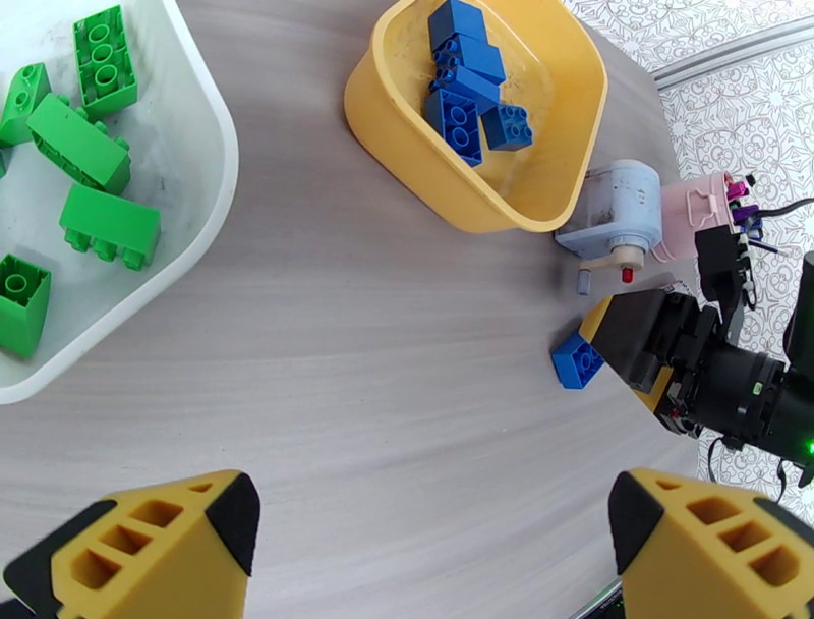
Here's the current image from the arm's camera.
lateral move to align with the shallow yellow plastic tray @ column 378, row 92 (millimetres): left 22
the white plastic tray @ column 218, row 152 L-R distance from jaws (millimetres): left 80
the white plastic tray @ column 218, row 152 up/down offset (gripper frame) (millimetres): up 69
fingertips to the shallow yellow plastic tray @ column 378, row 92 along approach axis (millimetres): 163
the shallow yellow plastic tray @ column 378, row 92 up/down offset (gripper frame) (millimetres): up 87
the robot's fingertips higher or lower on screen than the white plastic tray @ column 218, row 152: lower
